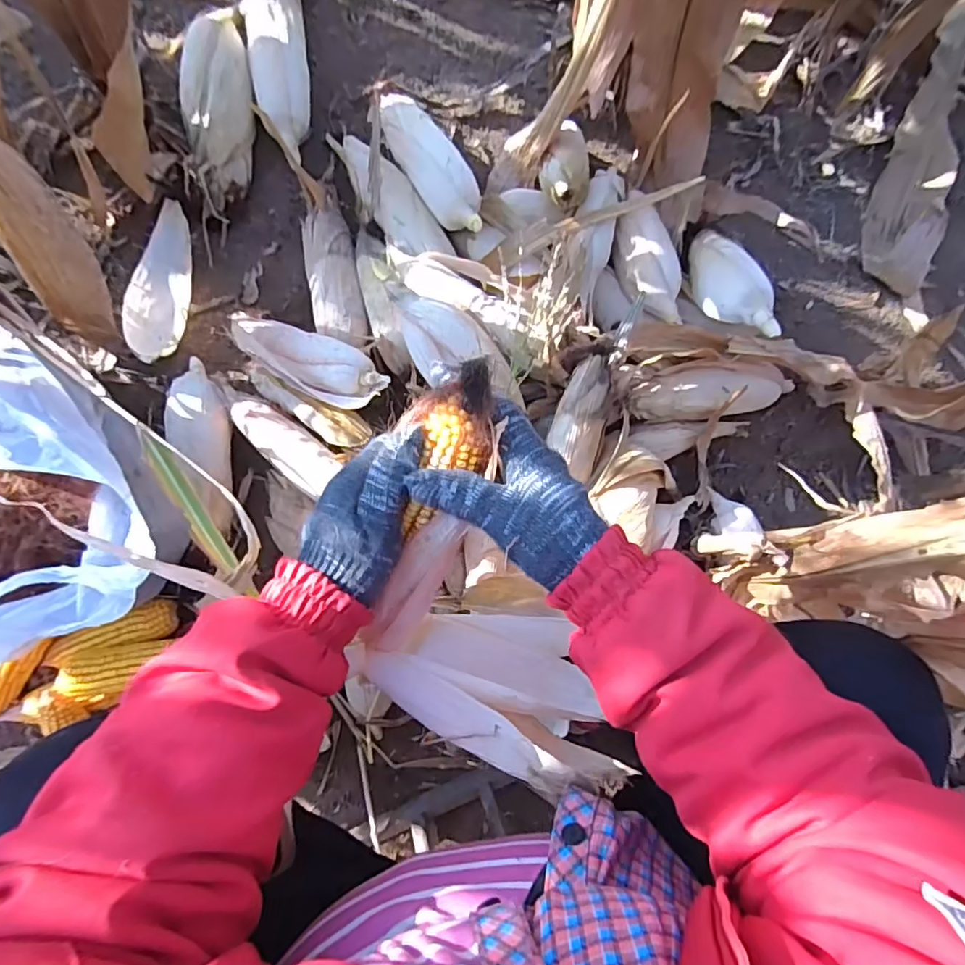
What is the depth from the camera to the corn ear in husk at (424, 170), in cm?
68.4
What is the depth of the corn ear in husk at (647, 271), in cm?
67.6
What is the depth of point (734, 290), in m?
0.64
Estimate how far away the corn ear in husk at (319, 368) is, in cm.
62.9
